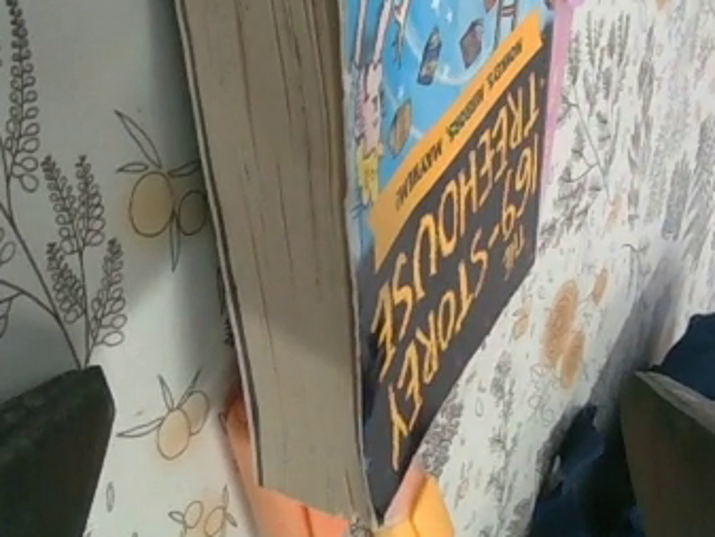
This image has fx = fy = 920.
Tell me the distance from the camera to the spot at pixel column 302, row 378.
The depth is 157 mm.
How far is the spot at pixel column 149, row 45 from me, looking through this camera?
The depth is 145 mm.
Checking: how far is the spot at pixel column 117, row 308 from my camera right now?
About 154 mm from the camera.
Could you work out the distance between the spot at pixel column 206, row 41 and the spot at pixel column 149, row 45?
Roughly 11 mm.
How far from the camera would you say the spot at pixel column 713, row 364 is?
I'd say 512 mm.
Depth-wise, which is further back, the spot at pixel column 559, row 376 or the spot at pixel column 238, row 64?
The spot at pixel column 559, row 376, it's more distant.
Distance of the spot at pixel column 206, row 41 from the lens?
The depth is 140 mm.
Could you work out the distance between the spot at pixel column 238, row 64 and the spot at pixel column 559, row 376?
My estimate is 306 mm.
